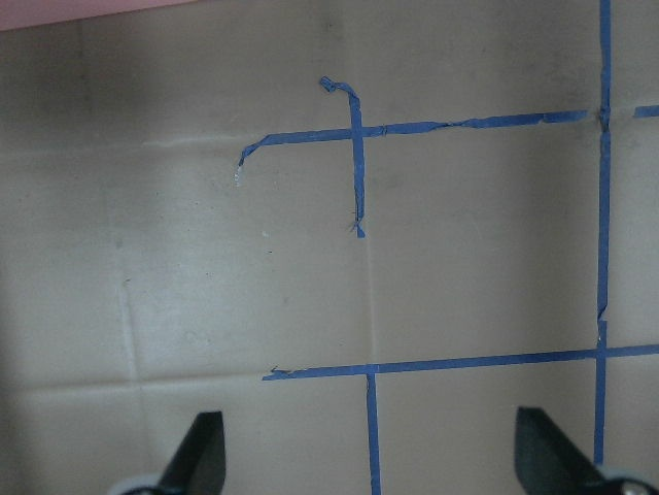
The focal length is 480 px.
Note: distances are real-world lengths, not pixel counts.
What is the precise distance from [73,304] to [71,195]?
112mm

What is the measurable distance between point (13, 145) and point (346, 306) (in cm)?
36.5

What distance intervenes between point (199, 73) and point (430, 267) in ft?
0.96

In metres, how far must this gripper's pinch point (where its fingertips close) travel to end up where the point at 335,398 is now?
0.36

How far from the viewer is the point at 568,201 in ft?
1.55

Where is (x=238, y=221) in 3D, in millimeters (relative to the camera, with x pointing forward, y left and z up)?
(478, 93, 26)

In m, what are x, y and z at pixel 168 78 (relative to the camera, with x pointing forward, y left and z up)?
(0.457, 0.156, 0.161)

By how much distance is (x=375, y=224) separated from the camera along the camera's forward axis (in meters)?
0.48

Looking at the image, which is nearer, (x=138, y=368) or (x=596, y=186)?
(x=596, y=186)

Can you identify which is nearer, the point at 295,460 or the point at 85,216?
the point at 85,216

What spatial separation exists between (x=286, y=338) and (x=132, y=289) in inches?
6.52

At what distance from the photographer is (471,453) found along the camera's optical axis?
0.52 meters

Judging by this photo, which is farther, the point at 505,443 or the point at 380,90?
the point at 505,443

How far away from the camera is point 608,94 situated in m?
0.46

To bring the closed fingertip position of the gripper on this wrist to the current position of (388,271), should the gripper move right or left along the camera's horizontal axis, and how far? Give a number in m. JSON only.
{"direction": "right", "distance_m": 0.046}

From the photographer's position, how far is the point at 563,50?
0.45 m

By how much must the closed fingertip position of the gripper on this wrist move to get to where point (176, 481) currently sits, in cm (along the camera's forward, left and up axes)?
(-5.0, 4.7, 0.4)

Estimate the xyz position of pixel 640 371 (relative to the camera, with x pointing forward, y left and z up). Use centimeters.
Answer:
(50.0, -32.4, -13.0)

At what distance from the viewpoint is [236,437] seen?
1.689 ft

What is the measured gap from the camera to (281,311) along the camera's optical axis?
19.40 inches

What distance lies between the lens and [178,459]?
4.61 inches

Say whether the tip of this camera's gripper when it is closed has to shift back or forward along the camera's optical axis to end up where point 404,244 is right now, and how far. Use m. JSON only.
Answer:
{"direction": "forward", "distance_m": 0.321}

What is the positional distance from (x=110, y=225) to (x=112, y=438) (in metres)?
0.23

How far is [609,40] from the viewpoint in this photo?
449 mm

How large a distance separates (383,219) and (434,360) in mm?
158
